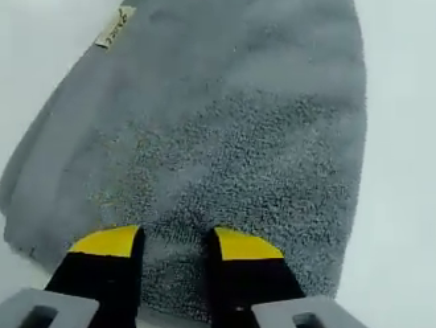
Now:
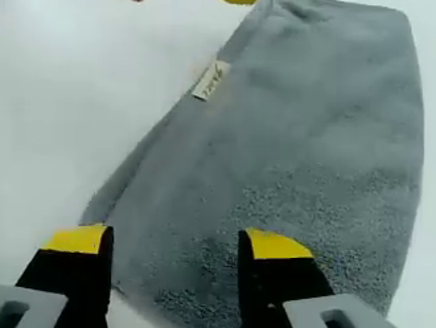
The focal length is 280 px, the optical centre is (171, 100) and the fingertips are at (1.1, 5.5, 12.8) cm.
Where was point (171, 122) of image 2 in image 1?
[76, 73]
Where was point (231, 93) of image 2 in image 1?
[135, 36]
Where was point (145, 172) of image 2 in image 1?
[53, 128]
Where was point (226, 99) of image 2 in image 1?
[130, 43]
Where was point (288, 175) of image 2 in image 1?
[202, 116]
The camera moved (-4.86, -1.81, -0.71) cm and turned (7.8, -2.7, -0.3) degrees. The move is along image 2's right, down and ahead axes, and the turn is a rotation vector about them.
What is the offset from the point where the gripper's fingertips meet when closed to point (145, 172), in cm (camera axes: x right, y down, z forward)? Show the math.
Match in image 1: (53, 128)
Lens distortion: too large to triangulate
Depth ≈ 17.2 cm
Right of the camera = (x − centre x) × depth / focal length = (145 − 171) × 17.2 / 280 = -1.6 cm
Down from the camera = (y − centre y) × depth / focal length = (172 − 100) × 17.2 / 280 = 4.4 cm
From the fingertips = (right, down, depth) − fingertips = (-1.6, 4.4, 17.2) − (1.1, 5.5, 12.8) = (-2.7, -1.1, 4.4) cm
Between the fingers? no
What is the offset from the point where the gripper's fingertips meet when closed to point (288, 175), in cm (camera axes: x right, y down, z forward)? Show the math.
Match in image 1: (202, 116)
Lens distortion: too large to triangulate
Depth ≈ 15.3 cm
Right of the camera ≈ 7.0 cm
Down from the camera ≈ 4.5 cm
From the fingertips = (right, down, depth) − fingertips = (7.0, 4.5, 15.3) − (1.1, 5.5, 12.8) = (5.9, -1.0, 2.5) cm
Between the fingers? no
